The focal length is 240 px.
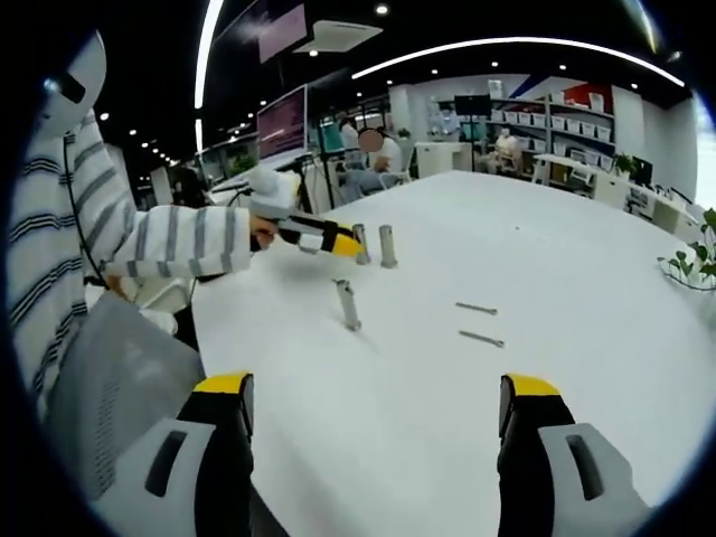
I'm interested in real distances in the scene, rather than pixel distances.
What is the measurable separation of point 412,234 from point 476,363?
311 millimetres

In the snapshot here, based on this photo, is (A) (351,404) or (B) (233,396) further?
(A) (351,404)

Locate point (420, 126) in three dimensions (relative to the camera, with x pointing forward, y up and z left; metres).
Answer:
(4.994, 3.634, -1.271)

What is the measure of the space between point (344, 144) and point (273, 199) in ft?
5.591

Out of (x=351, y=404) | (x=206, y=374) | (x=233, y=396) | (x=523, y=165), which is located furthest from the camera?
(x=523, y=165)

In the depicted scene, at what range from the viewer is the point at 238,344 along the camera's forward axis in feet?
0.871

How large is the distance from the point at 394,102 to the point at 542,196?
583.1 cm

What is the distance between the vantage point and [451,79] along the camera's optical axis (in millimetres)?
3917

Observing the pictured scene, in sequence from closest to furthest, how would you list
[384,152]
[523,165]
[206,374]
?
[206,374] < [384,152] < [523,165]

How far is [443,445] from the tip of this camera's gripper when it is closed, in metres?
0.092

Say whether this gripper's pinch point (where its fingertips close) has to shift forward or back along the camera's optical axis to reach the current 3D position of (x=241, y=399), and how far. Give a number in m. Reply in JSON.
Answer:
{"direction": "back", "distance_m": 0.018}

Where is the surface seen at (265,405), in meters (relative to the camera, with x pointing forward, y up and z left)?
(0.190, -0.129, 0.101)

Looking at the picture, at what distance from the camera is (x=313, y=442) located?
0.158 m

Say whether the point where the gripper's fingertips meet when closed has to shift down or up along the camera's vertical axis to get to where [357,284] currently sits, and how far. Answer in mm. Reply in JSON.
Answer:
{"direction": "up", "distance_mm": 45}

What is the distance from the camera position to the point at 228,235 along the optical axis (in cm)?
29.6

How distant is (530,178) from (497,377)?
191.12 inches

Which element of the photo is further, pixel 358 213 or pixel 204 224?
pixel 358 213

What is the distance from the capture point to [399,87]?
14.793ft

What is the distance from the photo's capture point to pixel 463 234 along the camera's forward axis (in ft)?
1.441

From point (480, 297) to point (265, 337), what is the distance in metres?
0.279

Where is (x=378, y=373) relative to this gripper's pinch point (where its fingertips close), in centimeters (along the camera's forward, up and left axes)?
(8.8, -3.4, -0.5)

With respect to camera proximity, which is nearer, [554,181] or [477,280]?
[477,280]

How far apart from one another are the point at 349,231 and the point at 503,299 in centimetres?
24.9

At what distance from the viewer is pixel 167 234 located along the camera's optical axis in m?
0.249

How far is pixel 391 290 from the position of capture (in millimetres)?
323

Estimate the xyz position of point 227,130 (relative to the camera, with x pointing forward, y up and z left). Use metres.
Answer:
(3.874, 3.182, 3.136)

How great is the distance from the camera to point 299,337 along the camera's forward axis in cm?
26.9
